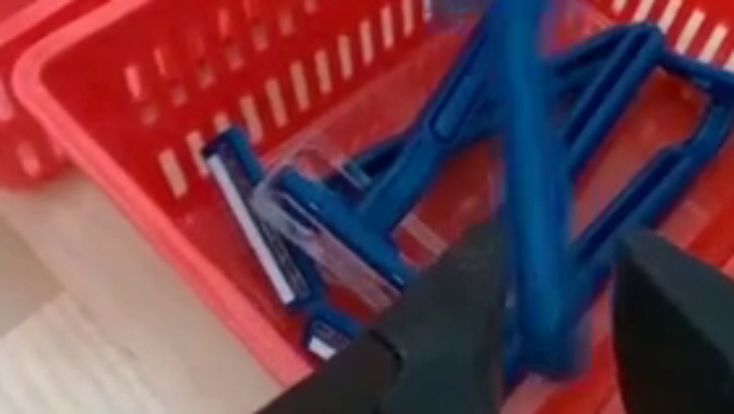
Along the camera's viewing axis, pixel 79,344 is 18.8 cm out.
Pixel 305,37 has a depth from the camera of 19.3 cm.
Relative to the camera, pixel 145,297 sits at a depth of 19.3 cm.
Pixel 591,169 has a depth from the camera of 20.4 cm.
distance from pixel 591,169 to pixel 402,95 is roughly 5.1 cm
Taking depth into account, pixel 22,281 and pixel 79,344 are 2.0 cm apart.
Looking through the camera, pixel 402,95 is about 21.6 cm away.
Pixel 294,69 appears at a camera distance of 19.9 cm.
